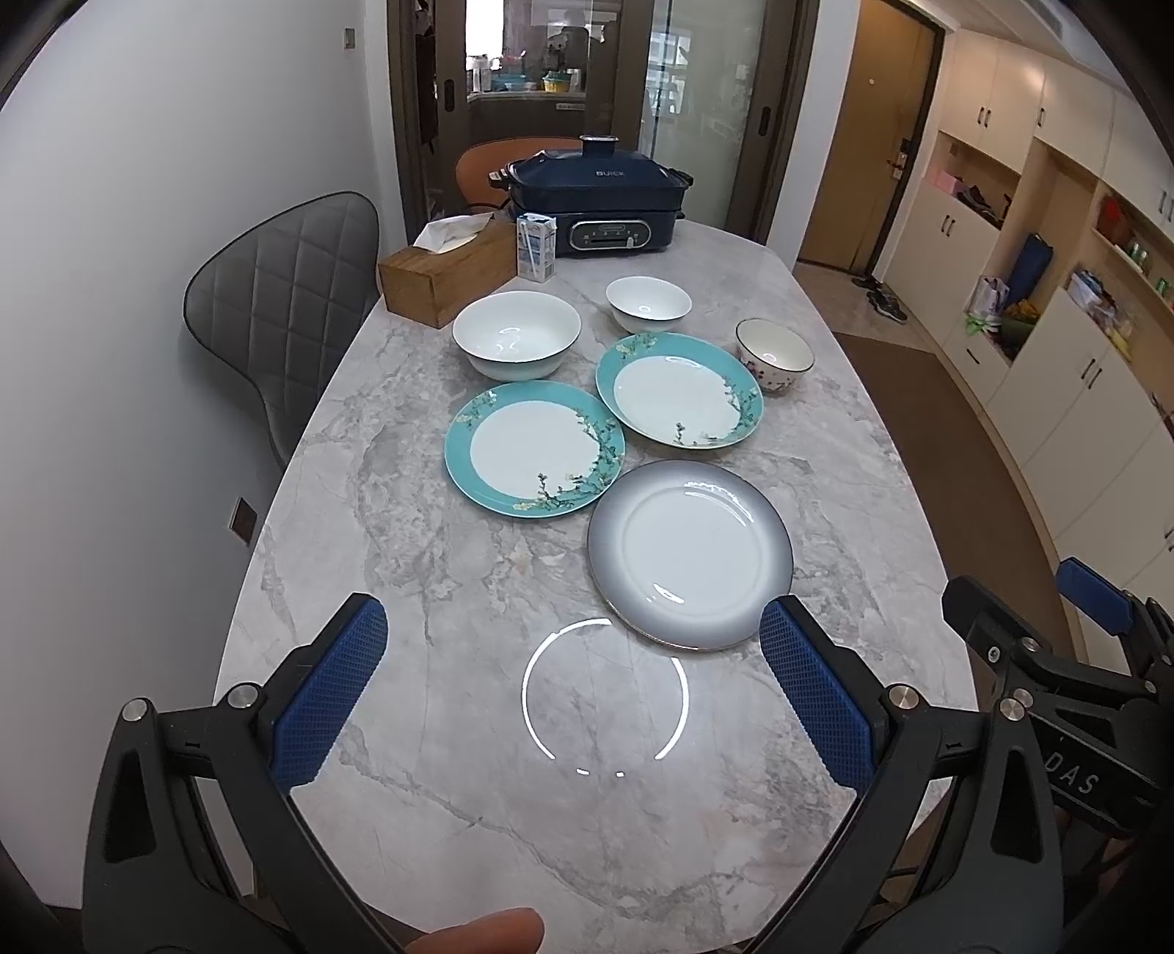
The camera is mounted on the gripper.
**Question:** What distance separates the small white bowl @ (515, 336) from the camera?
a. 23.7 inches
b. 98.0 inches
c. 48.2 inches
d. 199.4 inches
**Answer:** a

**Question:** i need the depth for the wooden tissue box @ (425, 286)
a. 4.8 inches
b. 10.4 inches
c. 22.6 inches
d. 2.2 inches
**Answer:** c

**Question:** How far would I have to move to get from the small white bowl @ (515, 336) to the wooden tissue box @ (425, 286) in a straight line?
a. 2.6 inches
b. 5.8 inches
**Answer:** b

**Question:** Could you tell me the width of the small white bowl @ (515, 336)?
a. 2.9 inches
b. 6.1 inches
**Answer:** b

